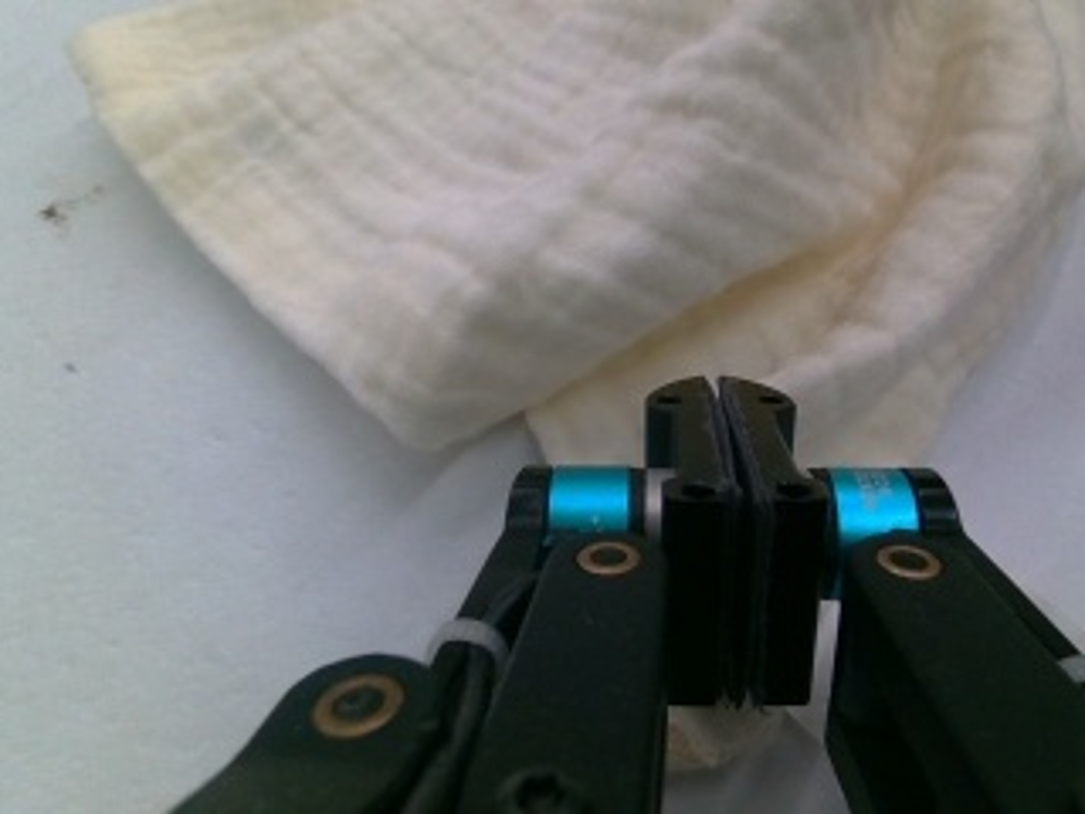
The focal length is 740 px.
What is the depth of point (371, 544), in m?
0.118
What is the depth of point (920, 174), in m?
0.142
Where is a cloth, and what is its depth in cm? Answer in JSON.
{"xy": [554, 205], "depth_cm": 11.2}
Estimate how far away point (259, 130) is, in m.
0.151
